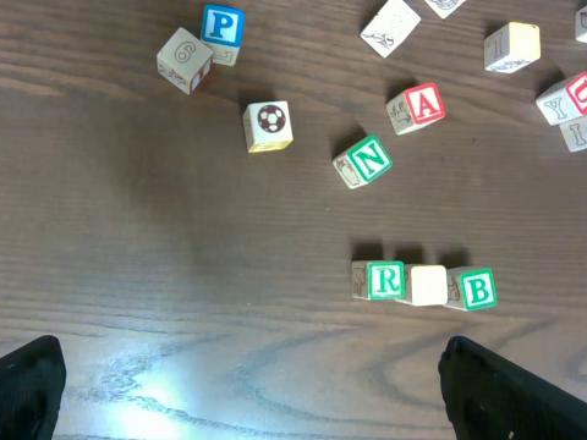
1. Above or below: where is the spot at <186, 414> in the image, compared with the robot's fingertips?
Below
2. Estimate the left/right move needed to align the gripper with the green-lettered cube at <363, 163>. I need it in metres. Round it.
Right: 0.09 m
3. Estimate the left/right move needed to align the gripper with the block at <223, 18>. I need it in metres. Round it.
Left: 0.02 m
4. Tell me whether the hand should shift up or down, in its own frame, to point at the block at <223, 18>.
Up
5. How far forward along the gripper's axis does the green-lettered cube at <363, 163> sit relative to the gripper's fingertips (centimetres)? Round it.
22 cm
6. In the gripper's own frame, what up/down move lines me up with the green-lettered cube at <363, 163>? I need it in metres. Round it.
Down: 0.02 m
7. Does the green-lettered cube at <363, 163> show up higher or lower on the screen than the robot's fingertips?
Higher
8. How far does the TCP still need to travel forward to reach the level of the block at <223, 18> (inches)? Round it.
10 in
